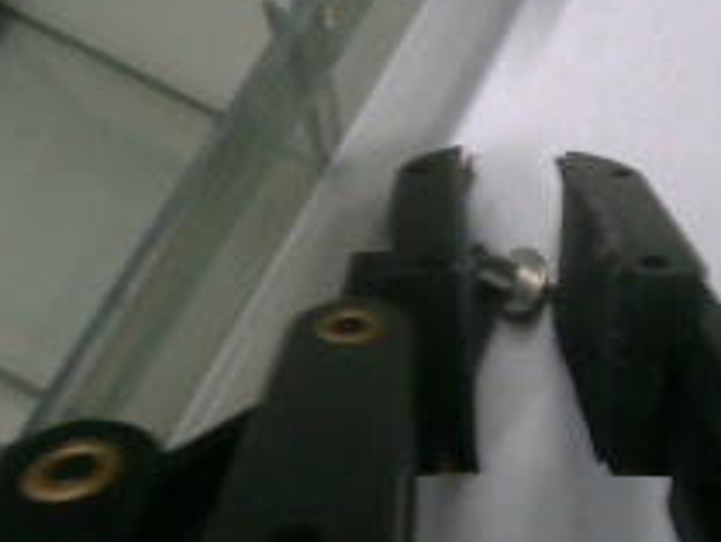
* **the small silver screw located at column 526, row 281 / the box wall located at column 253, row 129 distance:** 4.5 cm.
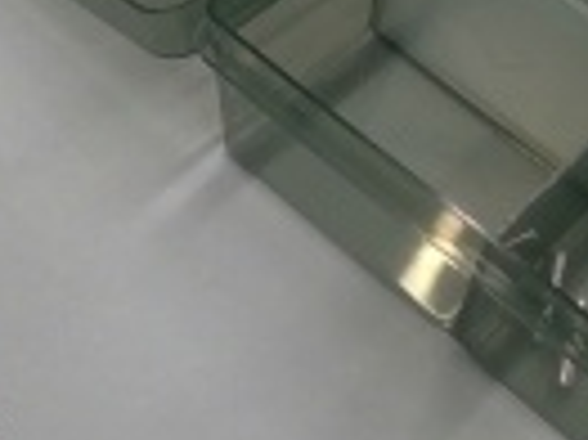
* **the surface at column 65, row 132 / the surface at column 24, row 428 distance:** 6.4 cm.
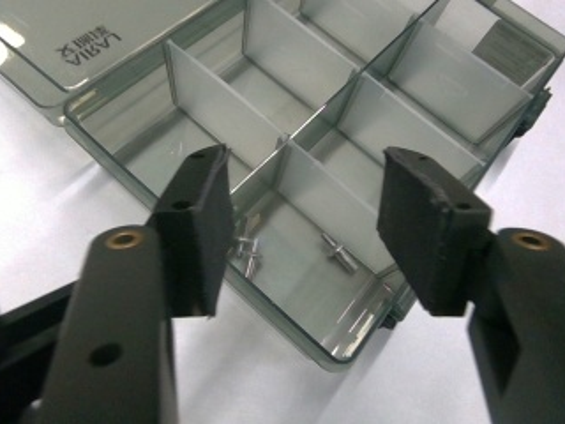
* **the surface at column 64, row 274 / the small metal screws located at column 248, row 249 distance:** 7.4 cm.
